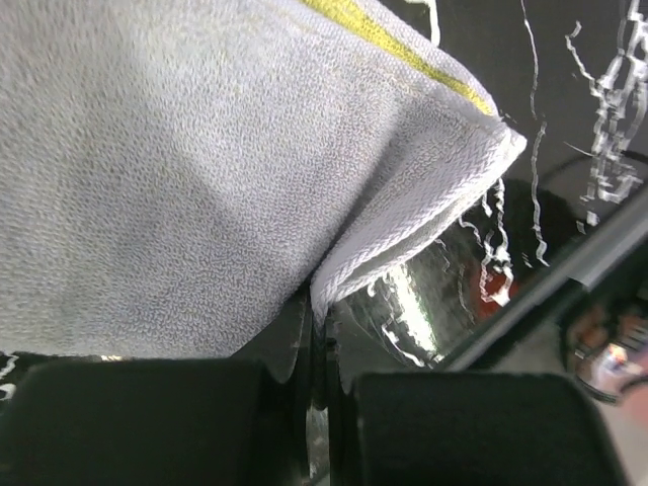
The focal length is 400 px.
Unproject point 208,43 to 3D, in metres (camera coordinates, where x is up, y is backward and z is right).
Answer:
(0.055, -0.106, -0.032)

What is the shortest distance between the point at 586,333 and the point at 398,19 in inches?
9.95

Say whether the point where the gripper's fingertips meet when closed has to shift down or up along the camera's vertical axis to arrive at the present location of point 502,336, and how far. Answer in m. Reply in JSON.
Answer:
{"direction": "down", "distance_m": 0.038}

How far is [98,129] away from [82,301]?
0.156ft

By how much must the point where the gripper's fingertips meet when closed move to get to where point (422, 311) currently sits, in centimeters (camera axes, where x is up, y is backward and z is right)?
(-1.3, -4.6, 5.0)

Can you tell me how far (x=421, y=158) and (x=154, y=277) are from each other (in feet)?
0.30

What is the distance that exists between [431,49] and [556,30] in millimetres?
83

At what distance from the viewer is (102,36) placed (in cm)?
9.4

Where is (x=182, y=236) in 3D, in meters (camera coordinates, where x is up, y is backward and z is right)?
(0.003, -0.118, -0.043)

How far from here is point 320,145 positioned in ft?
0.43

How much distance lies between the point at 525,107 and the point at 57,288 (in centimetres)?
19.9

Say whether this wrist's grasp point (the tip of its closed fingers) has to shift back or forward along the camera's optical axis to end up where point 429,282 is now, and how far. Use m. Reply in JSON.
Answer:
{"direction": "forward", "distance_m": 0.041}

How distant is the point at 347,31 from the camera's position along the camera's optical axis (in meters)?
0.12

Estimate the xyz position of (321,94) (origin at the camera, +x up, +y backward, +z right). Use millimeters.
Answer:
(48, -125, -1)

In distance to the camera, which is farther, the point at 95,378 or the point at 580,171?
the point at 580,171

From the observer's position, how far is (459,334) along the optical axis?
218mm

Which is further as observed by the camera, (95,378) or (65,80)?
(65,80)

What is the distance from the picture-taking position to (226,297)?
0.13 meters

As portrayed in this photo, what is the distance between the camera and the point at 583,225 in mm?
246

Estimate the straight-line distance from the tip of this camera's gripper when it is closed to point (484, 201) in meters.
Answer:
0.10

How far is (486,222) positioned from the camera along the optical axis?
0.20m

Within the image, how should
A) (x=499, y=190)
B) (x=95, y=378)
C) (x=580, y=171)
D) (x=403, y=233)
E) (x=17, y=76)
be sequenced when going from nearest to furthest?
(x=95, y=378)
(x=17, y=76)
(x=403, y=233)
(x=499, y=190)
(x=580, y=171)

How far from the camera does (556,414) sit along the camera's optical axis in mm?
31

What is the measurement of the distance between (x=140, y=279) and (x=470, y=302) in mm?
165

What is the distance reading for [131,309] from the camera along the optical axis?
0.12 m

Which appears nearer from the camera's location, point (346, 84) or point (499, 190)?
point (346, 84)

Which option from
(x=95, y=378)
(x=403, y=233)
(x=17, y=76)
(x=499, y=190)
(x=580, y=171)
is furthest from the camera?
(x=580, y=171)
